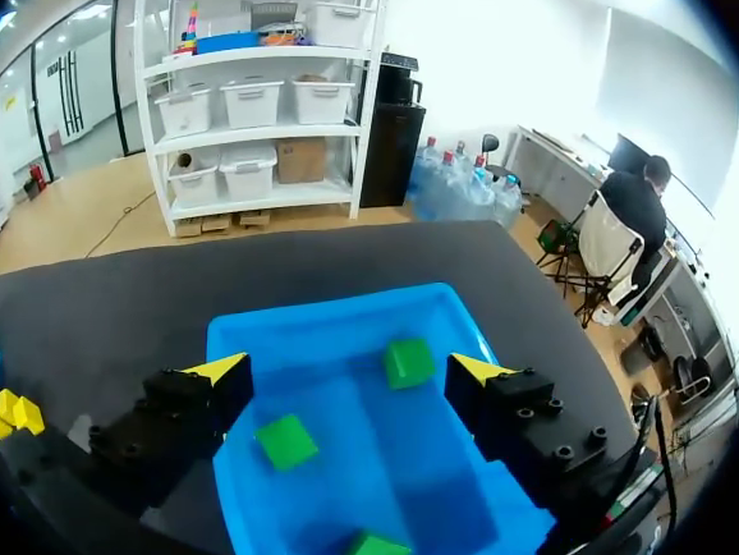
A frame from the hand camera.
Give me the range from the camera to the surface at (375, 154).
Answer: ~141.9 cm
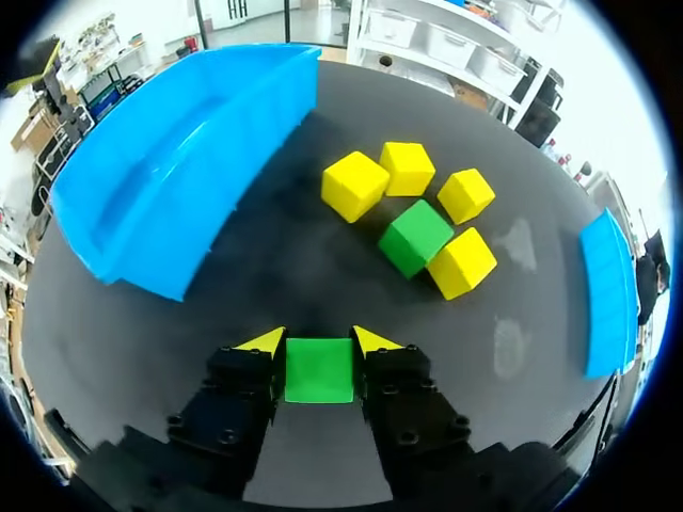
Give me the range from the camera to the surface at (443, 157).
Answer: ~18.4 cm
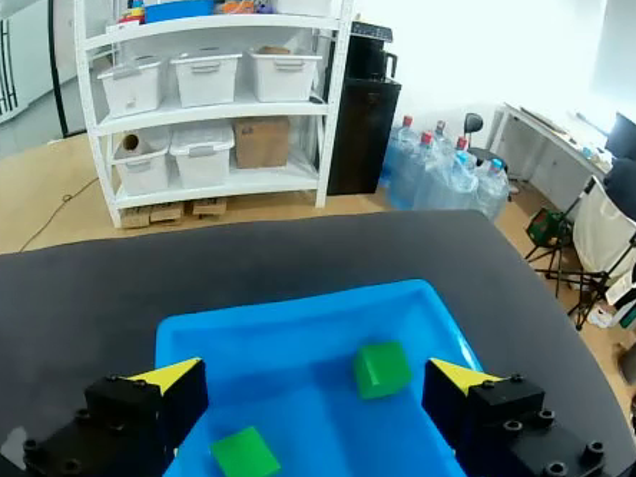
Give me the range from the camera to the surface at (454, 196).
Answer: ~131.1 cm
